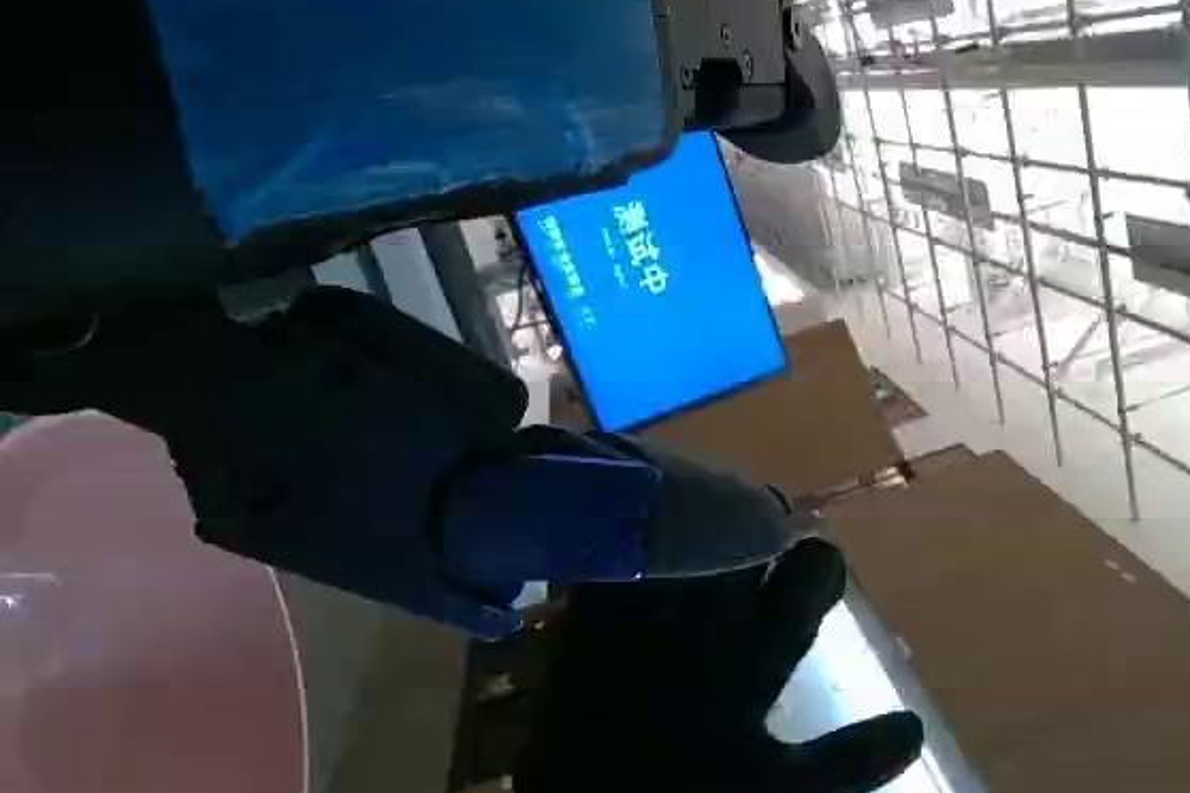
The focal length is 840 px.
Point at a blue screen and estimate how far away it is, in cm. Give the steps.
Position in the image: (651, 293)
Endpoints: (553, 322), (752, 246)
Apparent size = sqrt((752 - 553)**2 + (322 - 246)**2) = 213 px
Actual size ~ 34.5 cm
Depth = focal length * actual size / apparent size = 840 * 34.5 / 213 = 136.1 cm
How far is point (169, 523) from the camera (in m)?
0.294
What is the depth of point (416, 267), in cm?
112.3
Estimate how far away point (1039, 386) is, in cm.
413.6
